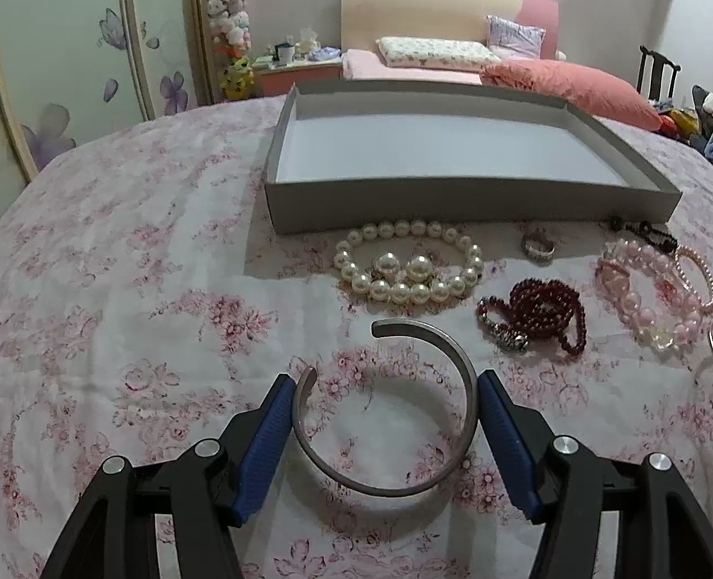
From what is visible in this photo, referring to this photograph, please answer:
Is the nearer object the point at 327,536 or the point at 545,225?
the point at 327,536

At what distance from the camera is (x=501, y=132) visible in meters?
0.293

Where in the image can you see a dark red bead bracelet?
(542, 311)

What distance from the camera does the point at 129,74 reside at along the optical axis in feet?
3.159

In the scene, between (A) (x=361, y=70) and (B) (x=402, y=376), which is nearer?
(B) (x=402, y=376)

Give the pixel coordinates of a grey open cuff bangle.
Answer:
(464, 375)

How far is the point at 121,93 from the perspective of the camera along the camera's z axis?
3.120 ft

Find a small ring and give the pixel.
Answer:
(538,248)

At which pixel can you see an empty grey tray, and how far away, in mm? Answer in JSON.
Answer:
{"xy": [444, 202], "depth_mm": 184}

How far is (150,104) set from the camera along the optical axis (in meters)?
1.152

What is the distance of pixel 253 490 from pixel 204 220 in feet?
0.595

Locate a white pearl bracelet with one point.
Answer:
(408, 269)

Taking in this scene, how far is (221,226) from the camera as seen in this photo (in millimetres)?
202

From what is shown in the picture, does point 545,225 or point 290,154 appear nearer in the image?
point 545,225

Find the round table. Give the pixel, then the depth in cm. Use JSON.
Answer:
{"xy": [108, 291], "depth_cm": 17.0}

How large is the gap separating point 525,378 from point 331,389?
3.22 inches

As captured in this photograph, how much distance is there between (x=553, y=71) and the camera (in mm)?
952

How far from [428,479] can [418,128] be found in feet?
0.939

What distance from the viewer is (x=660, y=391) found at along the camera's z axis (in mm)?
117

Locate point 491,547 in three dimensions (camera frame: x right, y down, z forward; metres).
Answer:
(0.044, 0.090, 0.088)

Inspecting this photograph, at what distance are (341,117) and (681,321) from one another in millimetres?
334

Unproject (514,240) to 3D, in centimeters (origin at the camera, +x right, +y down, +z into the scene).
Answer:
(9.4, -3.0, 18.9)

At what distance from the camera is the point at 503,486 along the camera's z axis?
10.3 cm
